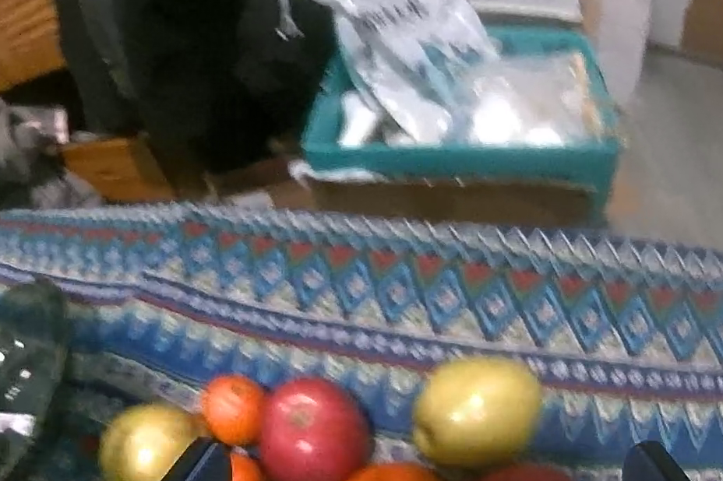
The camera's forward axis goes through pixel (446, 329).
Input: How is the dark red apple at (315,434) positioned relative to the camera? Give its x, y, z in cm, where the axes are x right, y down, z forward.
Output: (-6.3, 6.9, 26.0)
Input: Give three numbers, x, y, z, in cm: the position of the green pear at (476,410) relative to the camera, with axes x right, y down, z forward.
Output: (2.7, 5.4, 25.9)
